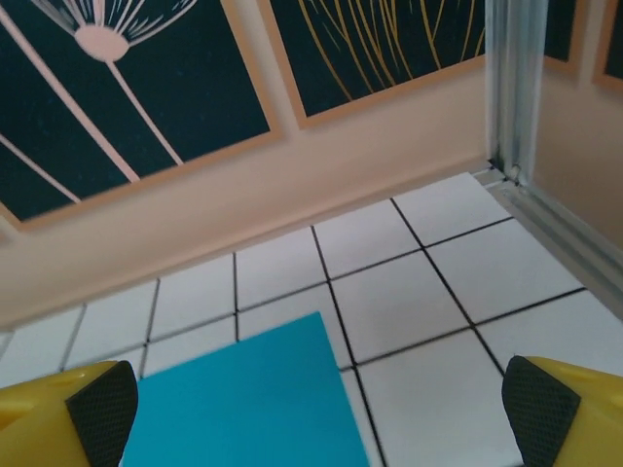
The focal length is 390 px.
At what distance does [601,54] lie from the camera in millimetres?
325

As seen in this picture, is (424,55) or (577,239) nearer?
(577,239)

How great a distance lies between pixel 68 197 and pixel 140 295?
0.137 meters

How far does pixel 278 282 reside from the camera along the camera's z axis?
40.8 centimetres

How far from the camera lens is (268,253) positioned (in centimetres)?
44.7

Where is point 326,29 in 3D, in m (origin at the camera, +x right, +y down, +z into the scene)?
(0.015, -0.203, 0.373)

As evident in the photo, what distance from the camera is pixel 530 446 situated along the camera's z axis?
0.272 ft

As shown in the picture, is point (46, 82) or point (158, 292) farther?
point (158, 292)

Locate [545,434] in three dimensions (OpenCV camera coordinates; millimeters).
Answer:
(48, 40, 78)

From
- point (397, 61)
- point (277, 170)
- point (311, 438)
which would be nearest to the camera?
point (311, 438)

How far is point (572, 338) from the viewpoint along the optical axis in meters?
0.277

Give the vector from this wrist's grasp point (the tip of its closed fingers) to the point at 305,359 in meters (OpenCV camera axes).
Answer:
(-0.007, 0.070, 0.236)

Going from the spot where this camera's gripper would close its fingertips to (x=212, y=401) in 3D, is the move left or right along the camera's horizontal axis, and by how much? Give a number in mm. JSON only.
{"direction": "left", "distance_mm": 85}

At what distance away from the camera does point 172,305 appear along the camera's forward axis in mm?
429

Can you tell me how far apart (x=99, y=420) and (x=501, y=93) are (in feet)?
1.569

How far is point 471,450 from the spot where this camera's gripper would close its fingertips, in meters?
0.208

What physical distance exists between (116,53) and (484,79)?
0.383 m

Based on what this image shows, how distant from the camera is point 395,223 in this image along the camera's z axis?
0.423 metres

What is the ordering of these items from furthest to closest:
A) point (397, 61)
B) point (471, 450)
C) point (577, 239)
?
point (397, 61) > point (577, 239) > point (471, 450)

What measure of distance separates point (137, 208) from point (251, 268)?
0.503 feet

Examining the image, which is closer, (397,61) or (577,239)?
(577,239)

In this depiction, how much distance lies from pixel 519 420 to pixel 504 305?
251 millimetres

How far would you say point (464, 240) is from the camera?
0.376 meters

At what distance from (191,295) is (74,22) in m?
0.281

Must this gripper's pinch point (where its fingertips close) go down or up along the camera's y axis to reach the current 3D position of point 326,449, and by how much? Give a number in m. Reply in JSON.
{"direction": "down", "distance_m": 0.115}

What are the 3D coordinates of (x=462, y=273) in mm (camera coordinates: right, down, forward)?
(137, 33, 347)

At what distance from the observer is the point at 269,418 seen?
298 mm
